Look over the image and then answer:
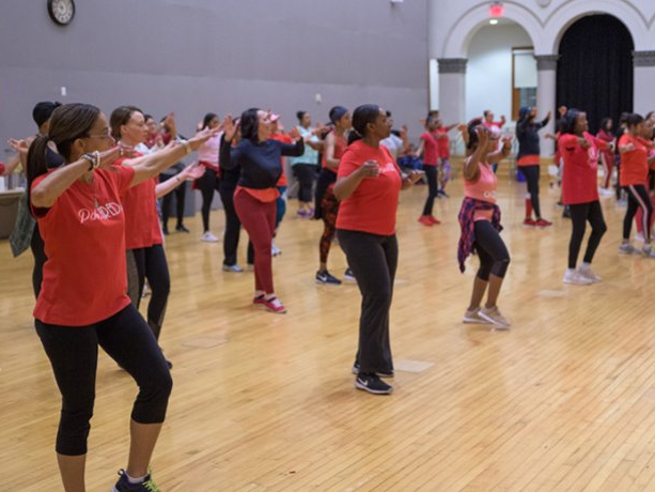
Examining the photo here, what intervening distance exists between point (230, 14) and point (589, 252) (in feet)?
30.4

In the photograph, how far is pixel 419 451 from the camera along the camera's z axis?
428cm

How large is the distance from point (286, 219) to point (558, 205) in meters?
4.53

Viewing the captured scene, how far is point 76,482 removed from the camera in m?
3.36

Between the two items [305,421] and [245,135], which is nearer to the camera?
[305,421]

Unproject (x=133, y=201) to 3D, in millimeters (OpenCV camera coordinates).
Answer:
(-1121, -256, 5327)

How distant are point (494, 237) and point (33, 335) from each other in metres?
3.44

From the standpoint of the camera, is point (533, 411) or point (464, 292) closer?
point (533, 411)

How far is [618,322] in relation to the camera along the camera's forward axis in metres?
7.00

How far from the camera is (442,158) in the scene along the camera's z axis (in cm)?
1767

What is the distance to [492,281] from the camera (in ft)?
22.3

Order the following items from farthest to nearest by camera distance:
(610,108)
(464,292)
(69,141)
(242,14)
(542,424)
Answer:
1. (610,108)
2. (242,14)
3. (464,292)
4. (542,424)
5. (69,141)

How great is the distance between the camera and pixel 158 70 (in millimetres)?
14485

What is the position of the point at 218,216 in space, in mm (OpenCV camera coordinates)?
(-1762, -475, 14956)

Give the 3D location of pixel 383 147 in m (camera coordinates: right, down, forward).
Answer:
(0.33, -0.58, 5.45)

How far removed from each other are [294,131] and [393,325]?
2.40 meters

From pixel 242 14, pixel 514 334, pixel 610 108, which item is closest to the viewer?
pixel 514 334

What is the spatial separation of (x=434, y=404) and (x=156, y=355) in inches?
81.6

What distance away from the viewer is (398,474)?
13.1 feet

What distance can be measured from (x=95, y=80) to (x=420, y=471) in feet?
34.8

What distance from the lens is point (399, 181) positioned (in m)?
5.30

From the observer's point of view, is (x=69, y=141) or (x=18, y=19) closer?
(x=69, y=141)

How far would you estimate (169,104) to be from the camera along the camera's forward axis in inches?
580
